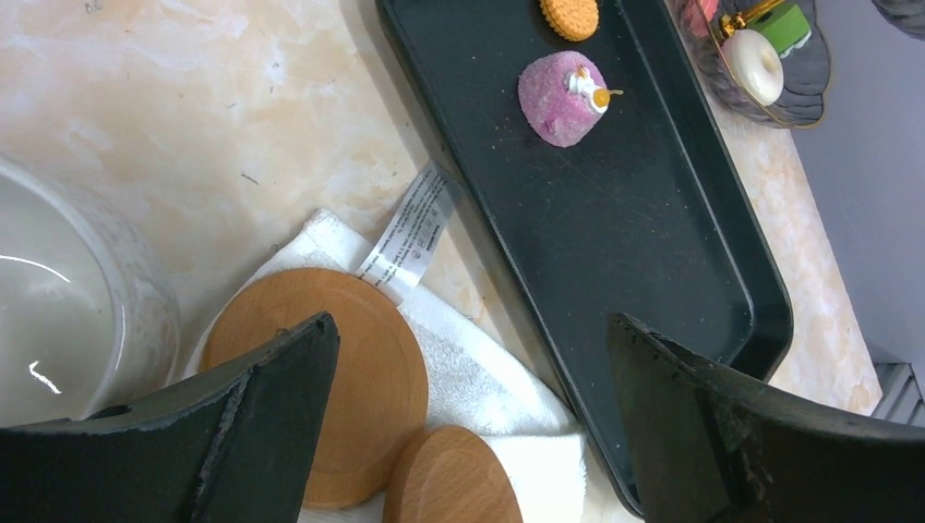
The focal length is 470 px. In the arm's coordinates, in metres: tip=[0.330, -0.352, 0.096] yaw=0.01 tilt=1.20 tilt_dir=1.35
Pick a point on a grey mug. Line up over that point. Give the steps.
Grey mug: pixel (65, 316)
Where the gripper would land: (394, 340)
Offset right in the picture: about -0.114 m
Offset up in the picture: about 0.002 m
Picture right, in the arm's axes = (cos(yaw), sin(yaw)) = (cos(0.01), sin(0.01)) = (1.000, 0.010)
Picture up, in the arm's axes = (-sin(yaw), cos(yaw)) = (-0.010, 1.000)
Move = offset right * picture right + offset up * picture up = -0.114 * (1.000, 0.010) + 0.002 * (-0.010, 1.000) = (-0.114, 0.001) m
Target = tip + move = (0.330, -0.352) + (-0.114, 0.001) = (0.216, -0.351) m
Length of the move = sqrt((-0.114)^2 + 0.001^2) = 0.114 m
Lined up already (within 0.02 m)? 0.114 >= 0.02, so no
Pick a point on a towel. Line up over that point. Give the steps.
Towel: pixel (513, 381)
Where the gripper would land: (394, 340)
Offset right in the picture: about 0.070 m
Offset up in the picture: about -0.017 m
Picture right, in the arm's axes = (cos(yaw), sin(yaw)) = (cos(0.01), sin(0.01)) = (1.000, 0.010)
Picture up, in the arm's axes = (-sin(yaw), cos(yaw)) = (-0.010, 1.000)
Move = offset right * picture right + offset up * picture up = 0.070 * (1.000, 0.010) + (-0.017) * (-0.010, 1.000) = (0.070, -0.016) m
Target = tip + move = (0.330, -0.352) + (0.070, -0.016) = (0.400, -0.368) m
Length of the move = sqrt(0.070^2 + (-0.016)^2) = 0.072 m
Lined up already (within 0.02 m)? 0.072 >= 0.02, so no
